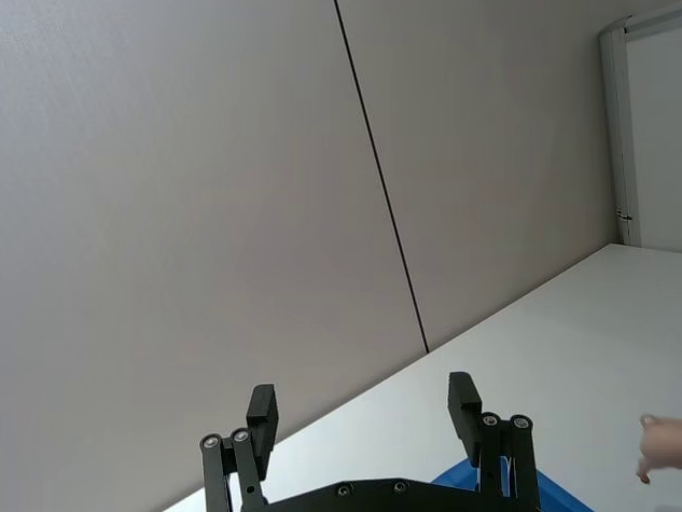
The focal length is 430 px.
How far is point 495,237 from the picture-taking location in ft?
2.078

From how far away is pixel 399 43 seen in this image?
517 millimetres

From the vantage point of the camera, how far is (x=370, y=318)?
1.834 ft

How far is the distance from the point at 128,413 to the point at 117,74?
13.26 inches

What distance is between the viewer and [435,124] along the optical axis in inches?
21.95

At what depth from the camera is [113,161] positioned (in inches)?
15.87

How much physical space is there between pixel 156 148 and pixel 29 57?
123mm

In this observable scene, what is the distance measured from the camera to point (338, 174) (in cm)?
51.0

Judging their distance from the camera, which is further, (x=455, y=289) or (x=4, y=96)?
(x=455, y=289)

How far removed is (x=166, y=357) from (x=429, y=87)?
452 millimetres

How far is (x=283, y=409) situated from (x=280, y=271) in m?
0.171

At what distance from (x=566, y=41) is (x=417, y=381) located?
54.8cm

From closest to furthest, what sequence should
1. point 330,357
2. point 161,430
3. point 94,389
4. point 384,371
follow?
point 94,389 → point 161,430 → point 330,357 → point 384,371

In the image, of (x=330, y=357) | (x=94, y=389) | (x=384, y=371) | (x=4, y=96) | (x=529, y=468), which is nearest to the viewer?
(x=529, y=468)

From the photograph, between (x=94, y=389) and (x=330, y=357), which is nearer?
(x=94, y=389)

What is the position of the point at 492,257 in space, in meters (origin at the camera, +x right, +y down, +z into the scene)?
(0.229, 0.001, 0.638)

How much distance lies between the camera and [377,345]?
0.570 metres

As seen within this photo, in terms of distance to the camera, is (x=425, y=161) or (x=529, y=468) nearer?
(x=529, y=468)

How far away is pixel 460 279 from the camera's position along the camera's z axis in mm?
618

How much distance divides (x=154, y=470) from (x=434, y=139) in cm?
51.6

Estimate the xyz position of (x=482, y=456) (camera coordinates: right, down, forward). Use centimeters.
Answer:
(5.0, 7.1, 15.0)

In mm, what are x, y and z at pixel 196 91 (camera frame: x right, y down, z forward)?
(-147, -168, 427)

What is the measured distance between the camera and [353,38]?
493mm
